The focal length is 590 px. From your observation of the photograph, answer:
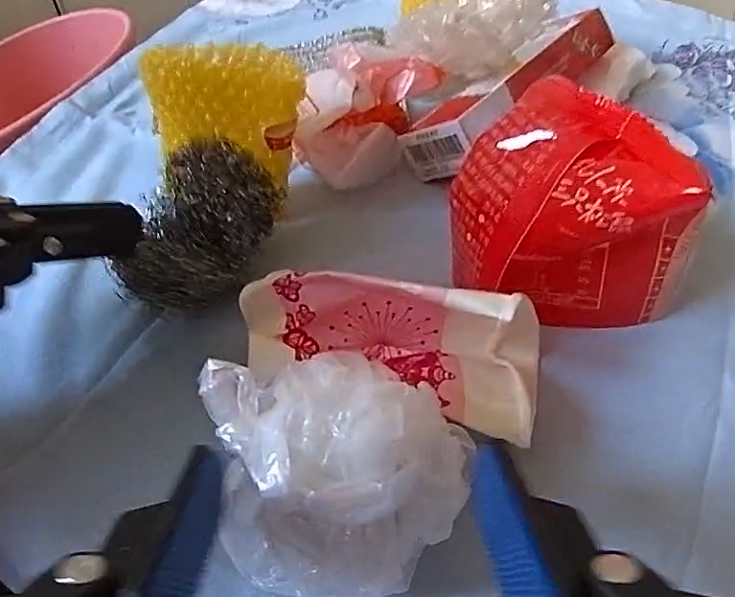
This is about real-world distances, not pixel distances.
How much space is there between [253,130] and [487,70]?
104mm

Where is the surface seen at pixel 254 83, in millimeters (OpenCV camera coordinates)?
(-41, -78, 202)

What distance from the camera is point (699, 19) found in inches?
12.41

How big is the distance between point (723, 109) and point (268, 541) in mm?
308

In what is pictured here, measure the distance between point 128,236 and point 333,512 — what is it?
0.400 ft

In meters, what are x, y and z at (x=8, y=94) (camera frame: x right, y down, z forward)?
(-0.349, -0.201, 0.473)

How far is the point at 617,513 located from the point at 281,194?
17.1 centimetres

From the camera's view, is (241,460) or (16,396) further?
(16,396)

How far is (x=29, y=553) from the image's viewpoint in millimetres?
155

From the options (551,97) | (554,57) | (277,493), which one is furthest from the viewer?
(554,57)

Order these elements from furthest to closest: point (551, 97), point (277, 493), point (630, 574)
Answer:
point (551, 97)
point (277, 493)
point (630, 574)

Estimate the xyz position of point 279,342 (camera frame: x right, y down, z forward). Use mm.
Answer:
(-28, 14, 188)

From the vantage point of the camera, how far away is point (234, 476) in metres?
0.12

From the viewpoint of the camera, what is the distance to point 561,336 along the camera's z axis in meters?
0.20

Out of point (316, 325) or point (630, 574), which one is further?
point (316, 325)

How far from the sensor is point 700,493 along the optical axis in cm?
15.4

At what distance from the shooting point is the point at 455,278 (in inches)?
8.44

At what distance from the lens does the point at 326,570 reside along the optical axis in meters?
0.13

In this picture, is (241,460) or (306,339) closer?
(241,460)

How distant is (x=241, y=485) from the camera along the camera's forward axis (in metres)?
0.12

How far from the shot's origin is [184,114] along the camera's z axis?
0.669ft

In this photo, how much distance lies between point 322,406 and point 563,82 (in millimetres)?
133
